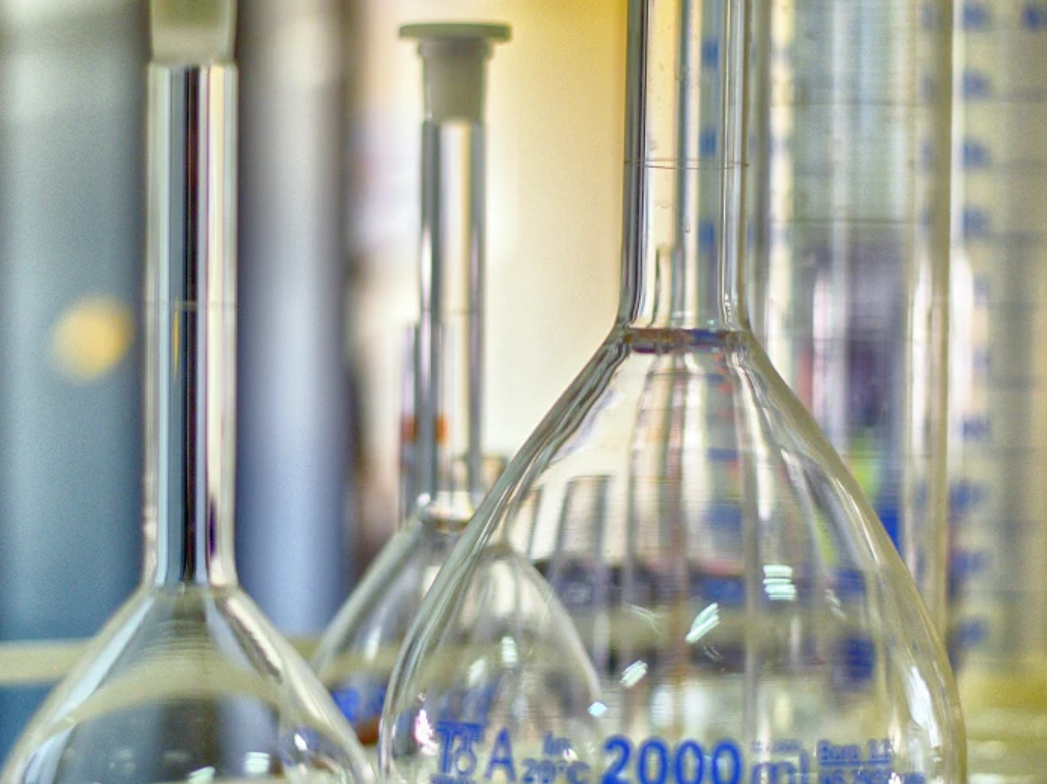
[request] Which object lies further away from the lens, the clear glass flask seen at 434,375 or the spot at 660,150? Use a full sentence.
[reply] Seen from the camera, of the clear glass flask seen at 434,375 and the spot at 660,150 the further one is the clear glass flask seen at 434,375.
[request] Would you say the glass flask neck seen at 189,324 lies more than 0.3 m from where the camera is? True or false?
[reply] True
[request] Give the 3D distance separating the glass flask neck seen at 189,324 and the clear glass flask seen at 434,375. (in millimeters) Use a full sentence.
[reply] The 3D distance between the glass flask neck seen at 189,324 and the clear glass flask seen at 434,375 comes to 166 mm.
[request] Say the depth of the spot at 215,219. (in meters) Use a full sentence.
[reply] Relative to the camera, the spot at 215,219 sits at a depth of 0.573 m.
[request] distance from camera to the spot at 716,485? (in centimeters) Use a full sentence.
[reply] Measured from the camera, the spot at 716,485 is 53.4 cm away.
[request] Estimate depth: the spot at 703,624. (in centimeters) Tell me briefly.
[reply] The spot at 703,624 is at a depth of 52.1 cm.
